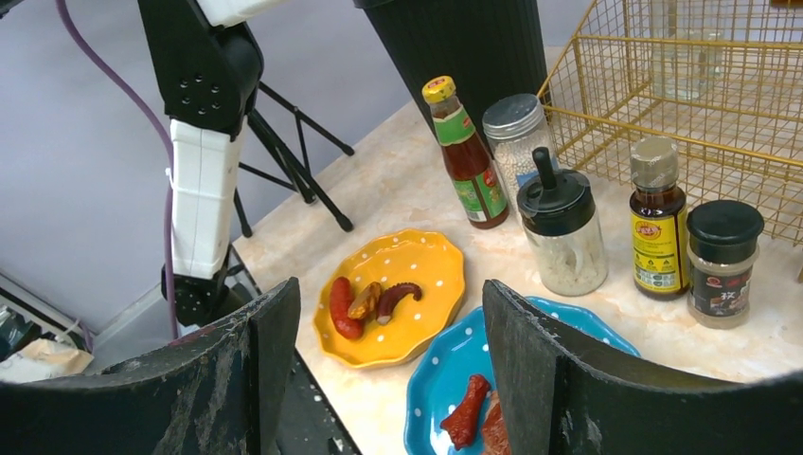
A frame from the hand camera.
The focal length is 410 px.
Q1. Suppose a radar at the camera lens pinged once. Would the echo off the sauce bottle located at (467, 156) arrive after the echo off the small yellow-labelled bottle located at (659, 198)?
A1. Yes

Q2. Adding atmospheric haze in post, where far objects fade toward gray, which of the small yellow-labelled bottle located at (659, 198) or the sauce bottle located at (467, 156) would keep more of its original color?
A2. The small yellow-labelled bottle

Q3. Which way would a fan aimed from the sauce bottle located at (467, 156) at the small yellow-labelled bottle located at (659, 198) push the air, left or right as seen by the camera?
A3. Right

